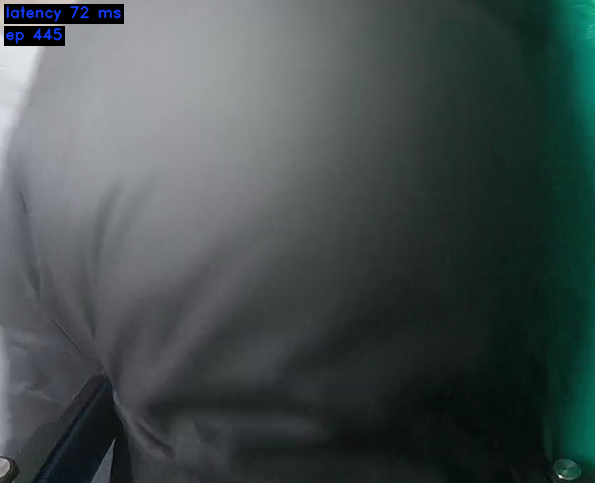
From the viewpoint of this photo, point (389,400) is 2.6 in away.
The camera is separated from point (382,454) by 2.6 in.
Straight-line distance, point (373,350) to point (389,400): 0.4 in.
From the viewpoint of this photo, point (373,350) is 2.6 in away.
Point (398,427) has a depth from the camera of 2.6 in.
